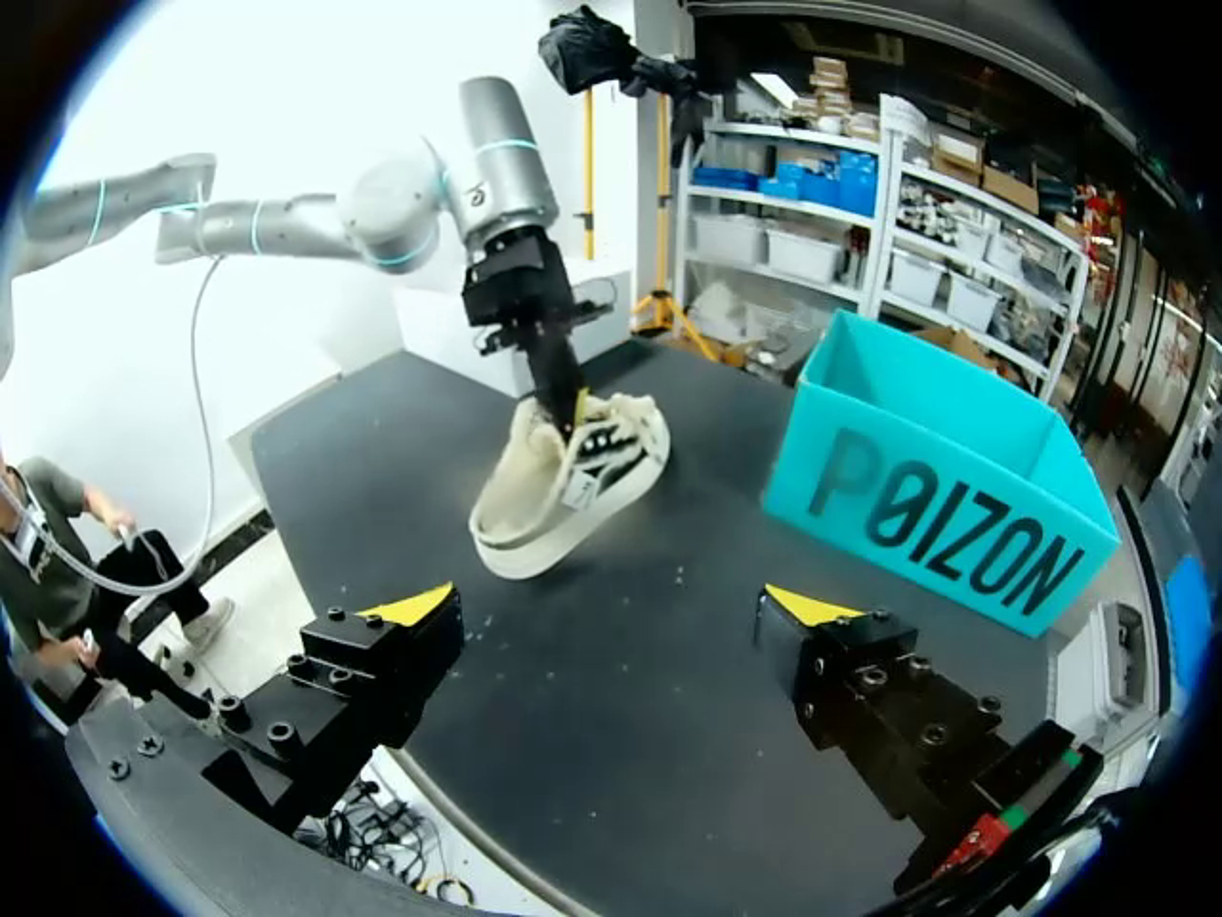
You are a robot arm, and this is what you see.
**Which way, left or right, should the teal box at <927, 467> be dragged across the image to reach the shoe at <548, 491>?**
left

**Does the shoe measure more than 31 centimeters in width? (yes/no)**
no

